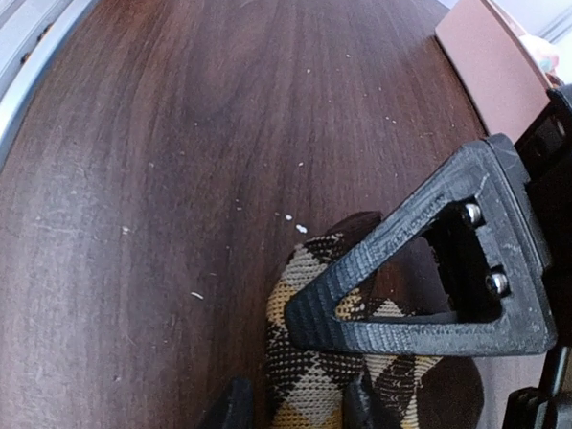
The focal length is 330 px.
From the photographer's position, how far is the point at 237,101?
148 mm

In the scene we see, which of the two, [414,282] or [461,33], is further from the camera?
[461,33]

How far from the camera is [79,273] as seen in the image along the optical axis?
0.299 ft

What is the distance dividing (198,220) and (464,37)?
34.0 centimetres

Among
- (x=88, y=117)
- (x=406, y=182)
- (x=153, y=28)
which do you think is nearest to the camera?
(x=88, y=117)

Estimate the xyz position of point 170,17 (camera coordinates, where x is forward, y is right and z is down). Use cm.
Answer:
(15.3, -6.6, -11.2)

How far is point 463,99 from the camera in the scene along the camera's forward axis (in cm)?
27.4

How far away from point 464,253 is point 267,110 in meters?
0.109

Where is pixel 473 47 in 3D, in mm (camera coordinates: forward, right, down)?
(270, 196, -176)

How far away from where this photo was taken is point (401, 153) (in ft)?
0.610

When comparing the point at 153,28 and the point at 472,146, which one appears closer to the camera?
the point at 472,146

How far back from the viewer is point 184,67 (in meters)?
0.143

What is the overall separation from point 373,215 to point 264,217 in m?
0.043

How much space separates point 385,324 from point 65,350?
98mm

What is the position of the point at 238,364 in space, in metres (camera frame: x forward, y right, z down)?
(0.102, -0.017, 0.051)

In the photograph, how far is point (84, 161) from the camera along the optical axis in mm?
106

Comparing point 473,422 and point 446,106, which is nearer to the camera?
point 473,422

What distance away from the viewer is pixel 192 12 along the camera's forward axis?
0.162 m

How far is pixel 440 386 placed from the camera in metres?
0.129

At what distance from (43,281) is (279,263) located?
8.7 centimetres

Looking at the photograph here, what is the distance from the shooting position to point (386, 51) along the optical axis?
0.239 m

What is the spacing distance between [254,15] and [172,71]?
8.3 cm

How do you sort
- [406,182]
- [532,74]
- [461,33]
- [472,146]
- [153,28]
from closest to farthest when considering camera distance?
[472,146] < [153,28] < [406,182] < [532,74] < [461,33]
